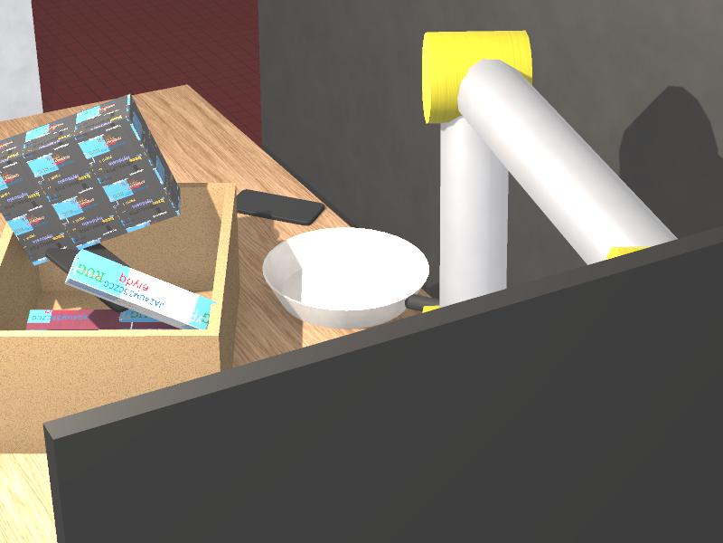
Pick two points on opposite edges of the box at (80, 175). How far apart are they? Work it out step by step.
Actual size ~ 17.3 cm
Endpoints: (60, 118), (104, 240)
Size in the image = sqrt((104 - 60)**2 + (240 - 118)**2) = 130 px
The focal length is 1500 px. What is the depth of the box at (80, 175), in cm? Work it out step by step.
Distance from the camera = focal length * actual size / size in the image = 1500 * 17.3 / 130 = 199.6 cm
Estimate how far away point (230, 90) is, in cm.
497.7
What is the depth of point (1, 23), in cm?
428.9
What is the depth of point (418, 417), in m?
1.070
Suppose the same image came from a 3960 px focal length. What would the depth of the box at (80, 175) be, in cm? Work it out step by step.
Distance from the camera = focal length * actual size / size in the image = 3960 * 17.3 / 130 = 527.0 cm
